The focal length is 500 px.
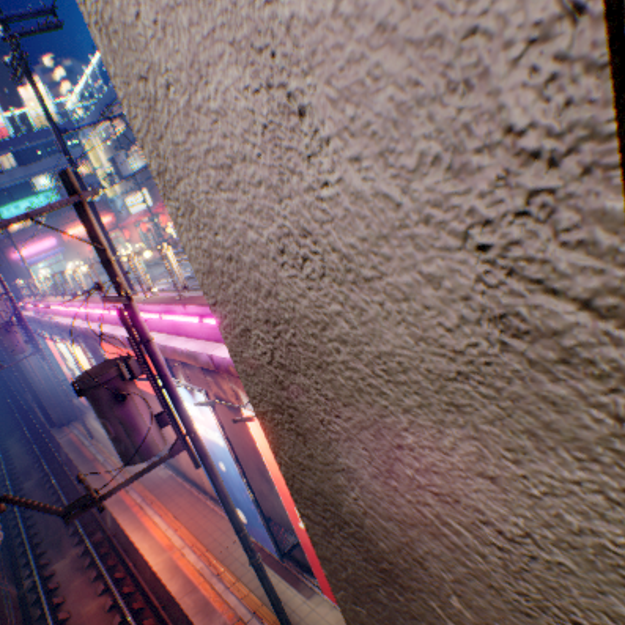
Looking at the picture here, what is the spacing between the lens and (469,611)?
1513 millimetres

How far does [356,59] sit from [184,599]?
46.3 feet

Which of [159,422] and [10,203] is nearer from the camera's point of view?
[159,422]

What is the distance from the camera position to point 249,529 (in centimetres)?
1148

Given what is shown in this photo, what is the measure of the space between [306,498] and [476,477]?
108cm

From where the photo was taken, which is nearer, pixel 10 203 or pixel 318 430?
pixel 318 430

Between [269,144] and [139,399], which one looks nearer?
[269,144]

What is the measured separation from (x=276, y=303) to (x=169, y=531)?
628 inches

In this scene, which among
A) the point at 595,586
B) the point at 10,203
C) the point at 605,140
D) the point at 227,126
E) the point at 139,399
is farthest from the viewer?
the point at 10,203

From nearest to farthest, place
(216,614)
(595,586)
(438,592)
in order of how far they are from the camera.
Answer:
(595,586) < (438,592) < (216,614)

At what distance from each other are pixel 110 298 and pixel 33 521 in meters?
18.9

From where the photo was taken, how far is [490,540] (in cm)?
129

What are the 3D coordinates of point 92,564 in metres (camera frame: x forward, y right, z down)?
(16.74, -8.04, 9.18)

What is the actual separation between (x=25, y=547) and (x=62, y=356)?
30.7ft

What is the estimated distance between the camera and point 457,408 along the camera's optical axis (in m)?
1.17

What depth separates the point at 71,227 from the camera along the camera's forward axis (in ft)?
192

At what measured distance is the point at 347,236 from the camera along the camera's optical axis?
1212 mm

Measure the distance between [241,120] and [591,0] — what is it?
82 cm

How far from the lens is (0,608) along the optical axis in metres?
14.8

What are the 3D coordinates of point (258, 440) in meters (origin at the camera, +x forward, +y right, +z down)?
(8.23, -0.91, 2.16)

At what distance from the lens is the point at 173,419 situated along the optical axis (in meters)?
8.46

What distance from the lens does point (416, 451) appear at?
1365mm

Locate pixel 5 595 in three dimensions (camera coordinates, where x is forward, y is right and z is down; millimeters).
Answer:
(15542, -10663, 9815)
